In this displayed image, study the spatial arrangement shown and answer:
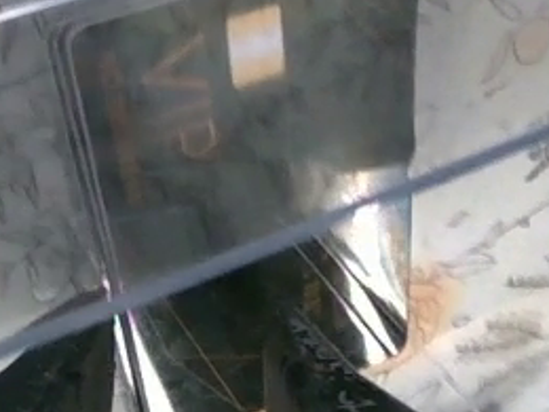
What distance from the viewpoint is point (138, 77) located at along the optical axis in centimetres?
12.9

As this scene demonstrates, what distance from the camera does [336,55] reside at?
5.39 inches

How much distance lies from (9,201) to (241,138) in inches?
1.45

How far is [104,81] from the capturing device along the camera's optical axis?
0.13 meters

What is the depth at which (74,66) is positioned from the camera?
0.13 metres

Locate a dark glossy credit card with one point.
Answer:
(237, 159)

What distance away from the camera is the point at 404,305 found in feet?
0.61

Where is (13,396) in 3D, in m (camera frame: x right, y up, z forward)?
(-0.029, -0.021, 0.097)

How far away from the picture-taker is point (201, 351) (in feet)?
0.50

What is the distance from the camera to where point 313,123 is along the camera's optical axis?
13.4 cm

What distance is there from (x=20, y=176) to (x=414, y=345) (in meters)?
0.10

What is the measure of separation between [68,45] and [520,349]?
5.62 inches

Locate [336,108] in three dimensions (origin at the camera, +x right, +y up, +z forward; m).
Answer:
(0.009, 0.014, 0.135)

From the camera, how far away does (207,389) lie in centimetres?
15.6
